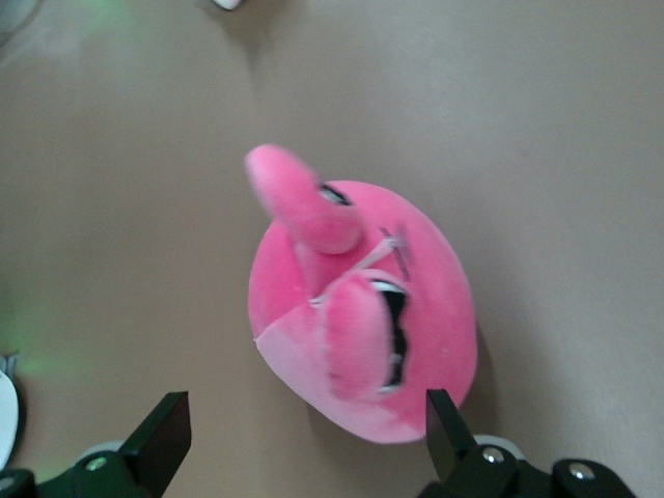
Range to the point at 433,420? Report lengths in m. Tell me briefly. The point at 433,420 sits 0.136 meters from the camera.
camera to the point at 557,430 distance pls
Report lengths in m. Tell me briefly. Seen from the camera, the point at 557,430 lies at a depth of 0.273 meters.
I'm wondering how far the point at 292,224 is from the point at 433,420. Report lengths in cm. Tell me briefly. The distance from the point at 433,420 to the point at 292,224 is 10.1 centimeters.
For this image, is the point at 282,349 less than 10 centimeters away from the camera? No.
